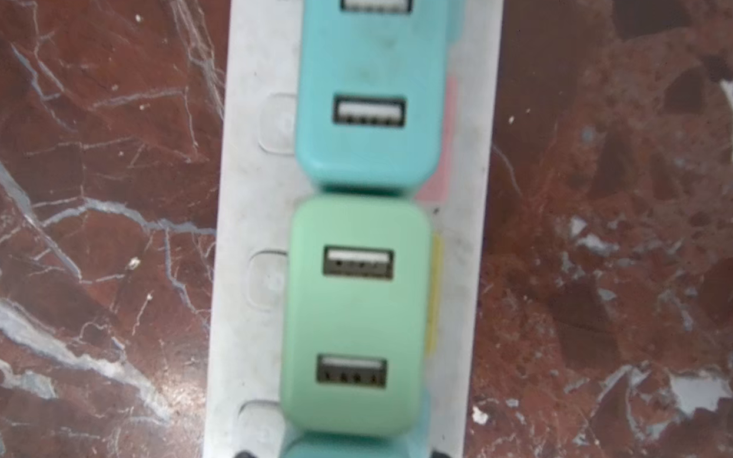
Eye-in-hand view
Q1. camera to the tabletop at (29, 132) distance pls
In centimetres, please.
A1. The tabletop at (29, 132) sits about 14.0 cm away.

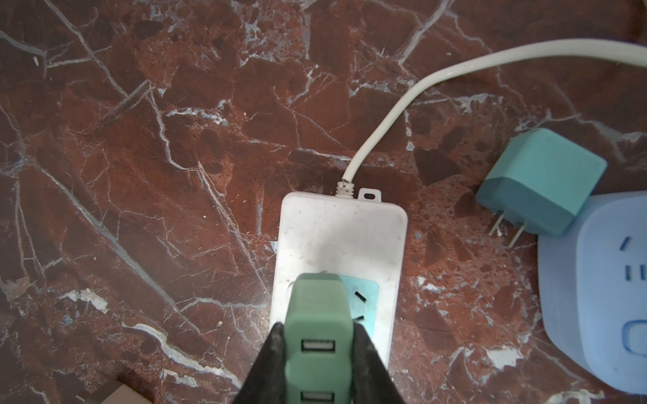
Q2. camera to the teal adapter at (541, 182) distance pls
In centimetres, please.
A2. The teal adapter at (541, 182) sits about 12.6 cm away.

